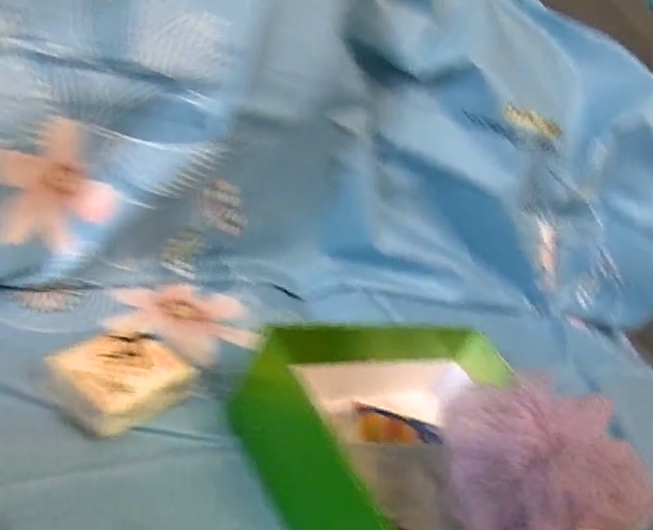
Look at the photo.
- Can you measure the spot at (371, 509) to the spot at (346, 168) (centimetres)? A rough figure will do. Tell me briefly.
- Best guess: 32 cm.
- Estimate the distance that separates the spot at (289, 476) and the spot at (160, 111). [centimetres] A rough figure will do. Answer in a sentence.
- I'd say 23 cm.
- What distance is the spot at (346, 168) from the camera at (centimetres)? A rough figure will do. Tell me briefly.
- Maybe 50 cm.
- How far back from the lens is the spot at (106, 71) (centimetres)? A rough figure will do. Answer in a sentence.
- The camera is 33 cm from the spot at (106, 71).
- Distance of the spot at (289, 476) from the lens (centimetres)? A rough figure will do. Tell me briefly.
- 29 cm or so.
- Estimate the distance from the camera to the spot at (160, 111). [centimetres] A rough figure will do. Answer in a sentence.
- It's about 35 cm away.
